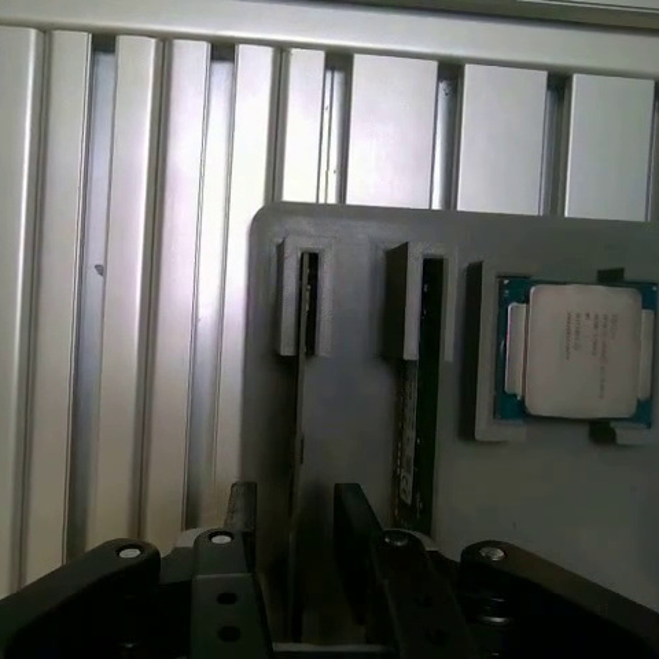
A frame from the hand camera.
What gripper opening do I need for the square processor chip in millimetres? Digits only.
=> 51
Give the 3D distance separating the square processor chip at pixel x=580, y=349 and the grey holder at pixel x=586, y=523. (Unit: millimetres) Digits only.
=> 64
